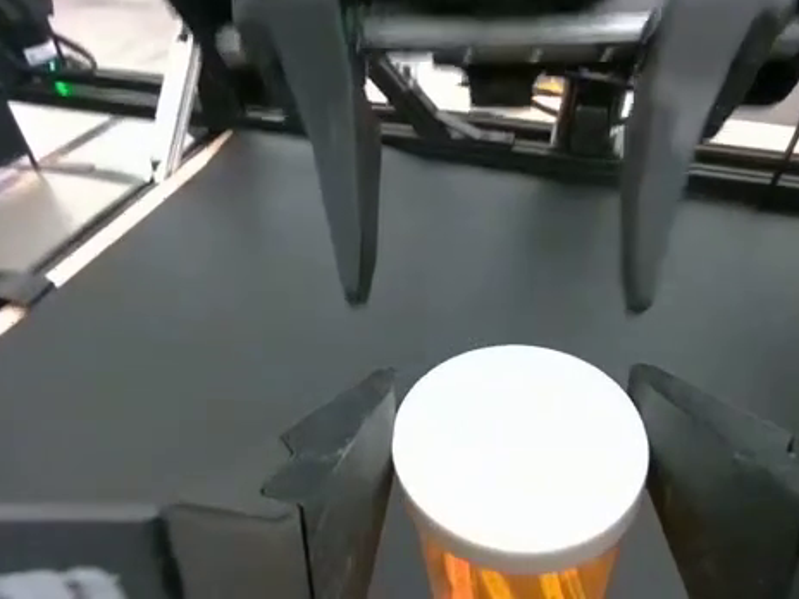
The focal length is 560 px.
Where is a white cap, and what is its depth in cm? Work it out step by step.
Location: (520, 450)
Edge pixels: (393, 460), (648, 460)
Apparent size = 648 − 393 = 255 px
True size ≈ 4.2 cm
Distance = focal length × true size ÷ apparent size = 560 × 4.2 ÷ 255 = 9.2 cm
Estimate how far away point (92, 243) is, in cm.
41.3
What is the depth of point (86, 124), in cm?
240.6
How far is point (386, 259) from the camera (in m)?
0.408
